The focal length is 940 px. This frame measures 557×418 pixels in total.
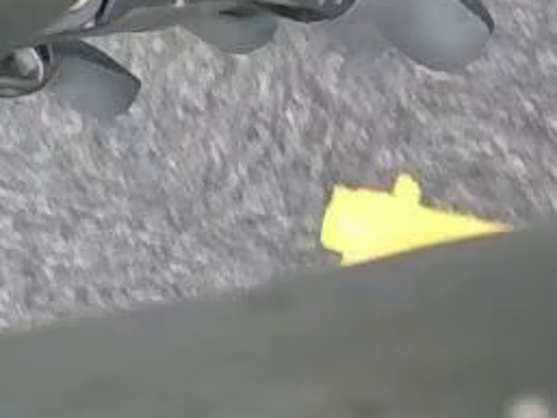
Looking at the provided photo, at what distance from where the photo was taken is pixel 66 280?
0.573m

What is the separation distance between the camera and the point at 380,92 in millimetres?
514

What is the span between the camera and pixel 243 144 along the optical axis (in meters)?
0.541

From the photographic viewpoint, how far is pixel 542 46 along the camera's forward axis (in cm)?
48.6

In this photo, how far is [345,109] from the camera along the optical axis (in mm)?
521

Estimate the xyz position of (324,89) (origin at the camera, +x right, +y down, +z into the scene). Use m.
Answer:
(0.025, -0.065, 0.526)

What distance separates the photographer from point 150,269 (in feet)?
1.818

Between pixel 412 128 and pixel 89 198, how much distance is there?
20.1 cm

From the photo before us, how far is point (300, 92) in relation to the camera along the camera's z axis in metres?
0.532

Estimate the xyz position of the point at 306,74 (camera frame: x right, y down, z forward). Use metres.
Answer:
(0.016, -0.074, 0.531)

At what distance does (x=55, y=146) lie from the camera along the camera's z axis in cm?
58.4

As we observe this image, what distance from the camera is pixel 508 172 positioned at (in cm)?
48.7

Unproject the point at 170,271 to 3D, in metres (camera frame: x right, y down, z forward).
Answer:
(-0.063, 0.037, 0.549)
